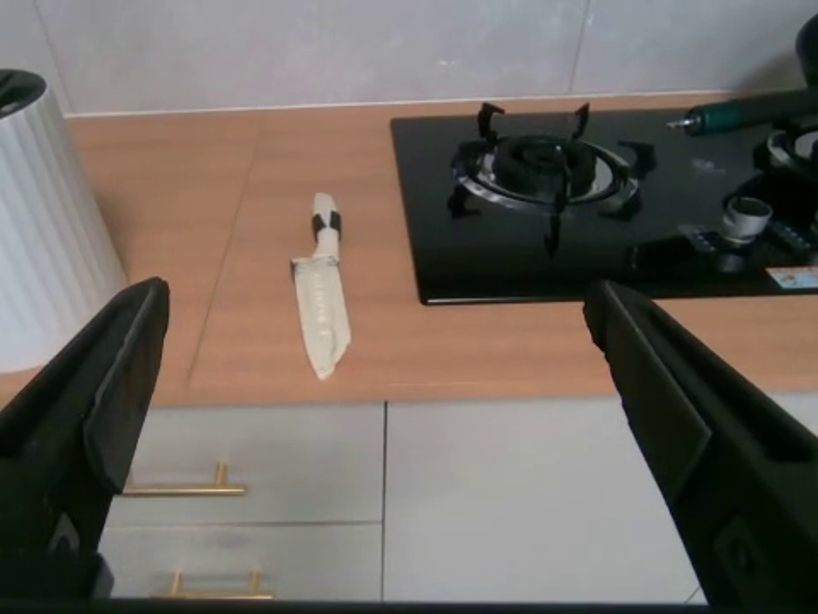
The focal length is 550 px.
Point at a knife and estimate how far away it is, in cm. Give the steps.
Location: (321, 306)
Opposite edges: (297, 288), (339, 284)
Apparent span = sqrt((339 - 297)**2 + (288 - 284)**2) = 42 px
True span ~ 3.8 cm
Distance = focal length * true span / apparent span = 550 * 3.8 / 42 = 49.8 cm
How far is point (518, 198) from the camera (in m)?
0.598
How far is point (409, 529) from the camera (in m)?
0.614
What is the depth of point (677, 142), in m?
0.689
